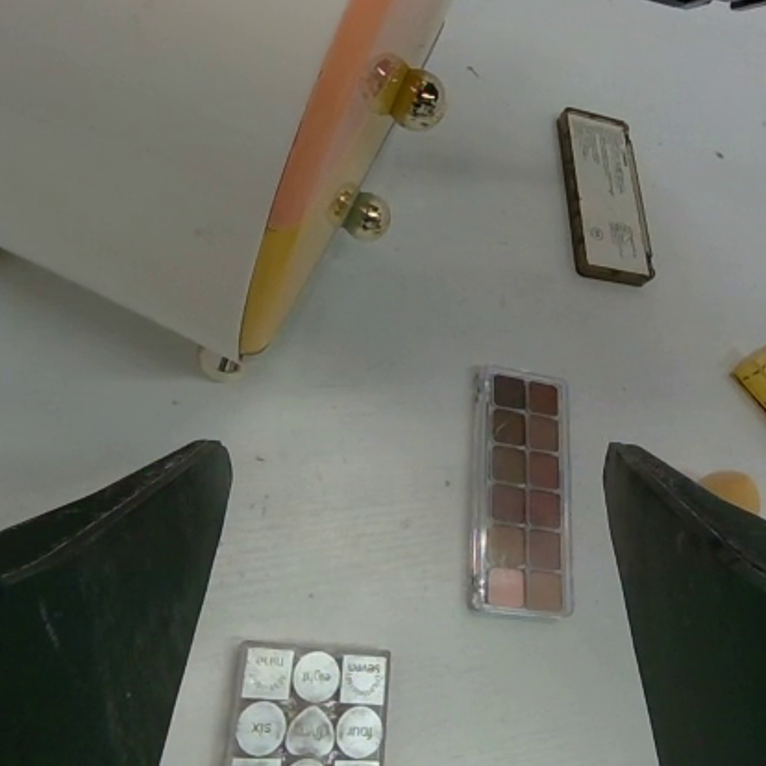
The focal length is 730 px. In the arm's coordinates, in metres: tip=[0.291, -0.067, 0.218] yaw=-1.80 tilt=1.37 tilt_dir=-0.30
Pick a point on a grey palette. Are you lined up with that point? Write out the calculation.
Grey palette: pixel (302, 728)
Spot straight below the gripper: (263, 611)
Error right in the image ≈ 0.021 m
Error up in the image ≈ -0.045 m
Image right, in the arm's axes = (cos(yaw), sin(yaw)) = (cos(-1.80), sin(-1.80)) = (-0.227, -0.974)
Image up, in the arm's axes = (-sin(yaw), cos(yaw)) = (0.974, -0.227)
Move = error right × image right + error up × image up = 0.021 × (-0.227, -0.974) + (-0.045) × (0.974, -0.227) = (-0.049, -0.010) m
Goal = tip + move = (0.291, -0.067) + (-0.049, -0.010) = (0.242, -0.077) m
Distance to move = √((-0.049)² + (-0.010)²) = 0.050 m
Lined up (within 0.02 m)? 0.050 ≥ 0.02, so no
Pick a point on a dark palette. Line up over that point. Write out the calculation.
Dark palette: pixel (605, 195)
Spot straight below the gripper: (263, 611)
Error right in the image ≈ 0.187 m
Error up in the image ≈ 0.274 m
Image right, in the arm's axes = (cos(yaw), sin(yaw)) = (cos(-1.80), sin(-1.80)) = (-0.227, -0.974)
Image up, in the arm's axes = (-sin(yaw), cos(yaw)) = (0.974, -0.227)
Move = error right × image right + error up × image up = 0.187 × (-0.227, -0.974) + 0.274 × (0.974, -0.227) = (0.224, -0.244) m
Goal = tip + move = (0.291, -0.067) + (0.224, -0.244) = (0.515, -0.311) m
Distance to move = √(0.224² + (-0.244)²) = 0.331 m
Lined up to begin with (within 0.02 m)? 0.331 ≥ 0.02, so no
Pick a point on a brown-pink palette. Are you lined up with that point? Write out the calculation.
Brown-pink palette: pixel (522, 491)
Spot straight below the gripper: (263, 611)
Error right in the image ≈ 0.126 m
Error up in the image ≈ 0.069 m
Image right, in the arm's axes = (cos(yaw), sin(yaw)) = (cos(-1.80), sin(-1.80)) = (-0.227, -0.974)
Image up, in the arm's axes = (-sin(yaw), cos(yaw)) = (0.974, -0.227)
Move = error right × image right + error up × image up = 0.126 × (-0.227, -0.974) + 0.069 × (0.974, -0.227) = (0.039, -0.138) m
Goal = tip + move = (0.291, -0.067) + (0.039, -0.138) = (0.330, -0.205) m
Distance to move = √(0.039² + (-0.138)²) = 0.143 m
Lined up (within 0.02 m)? 0.143 ≥ 0.02, so no
